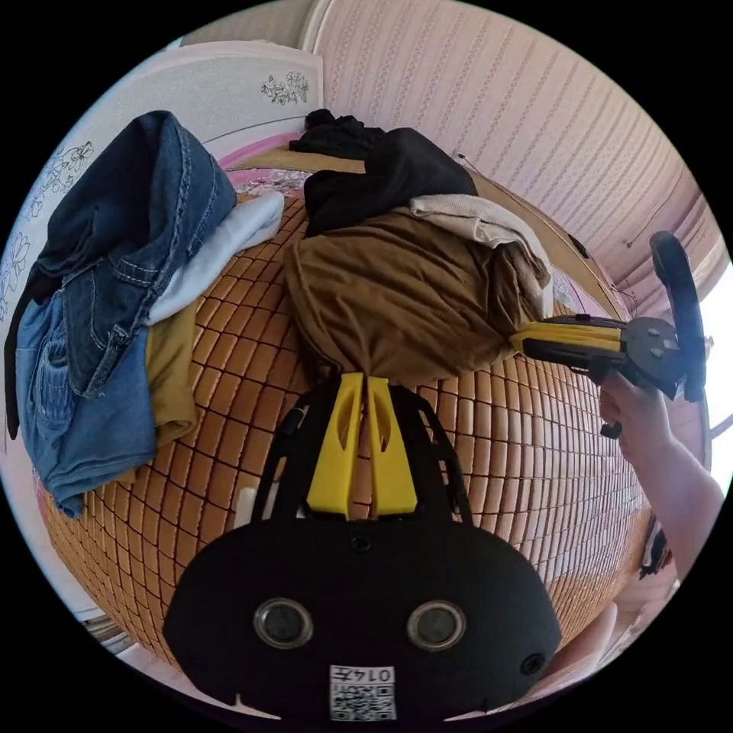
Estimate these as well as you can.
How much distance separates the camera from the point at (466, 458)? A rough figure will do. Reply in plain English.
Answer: About 8 in from the camera.
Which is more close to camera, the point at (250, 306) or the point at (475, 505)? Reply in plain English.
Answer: The point at (475, 505), I think.
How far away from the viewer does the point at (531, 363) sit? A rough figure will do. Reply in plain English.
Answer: Roughly 11 in.
